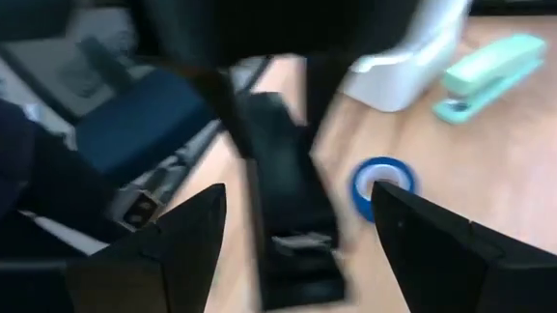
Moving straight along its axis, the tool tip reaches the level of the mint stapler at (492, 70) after 208 mm.
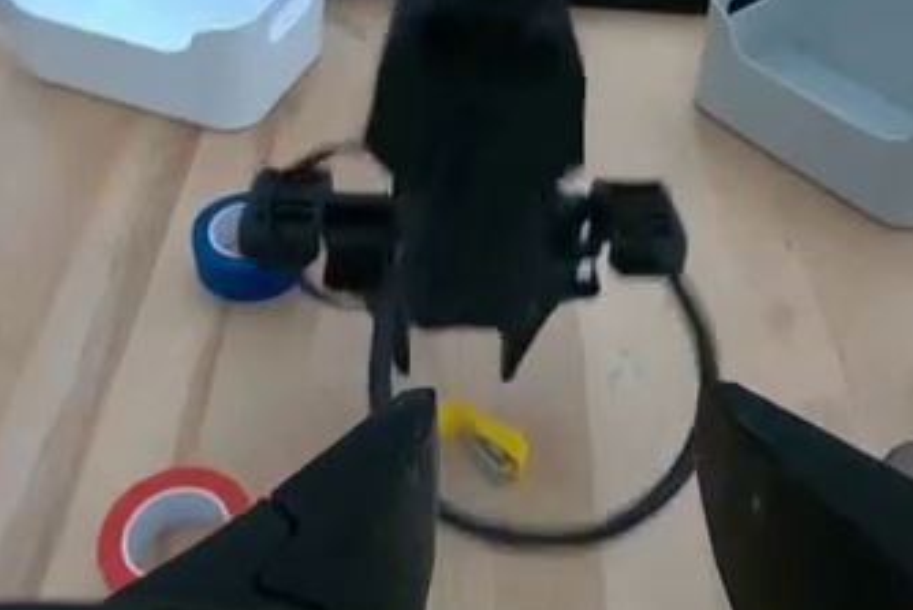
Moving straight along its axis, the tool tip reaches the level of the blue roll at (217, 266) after 337 mm.
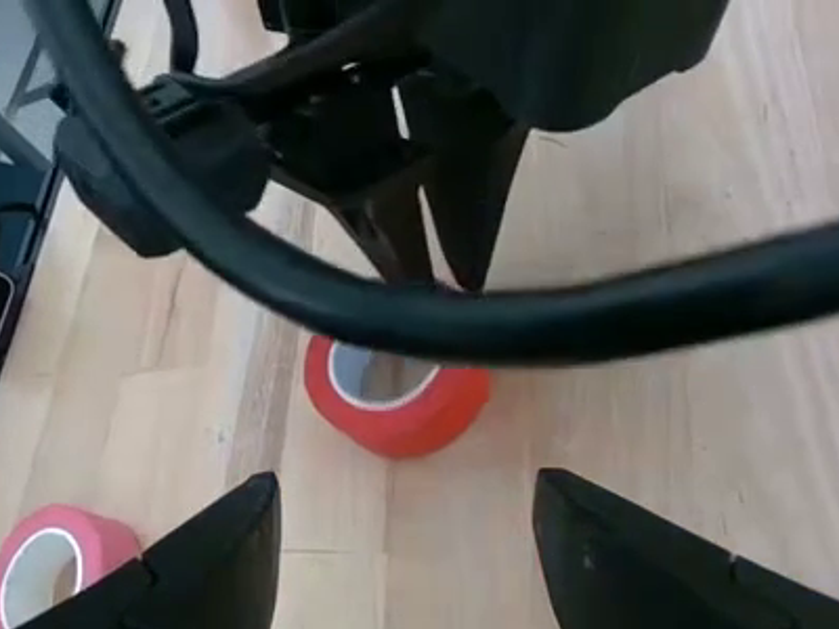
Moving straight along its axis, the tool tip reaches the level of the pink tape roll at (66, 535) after 128 mm.
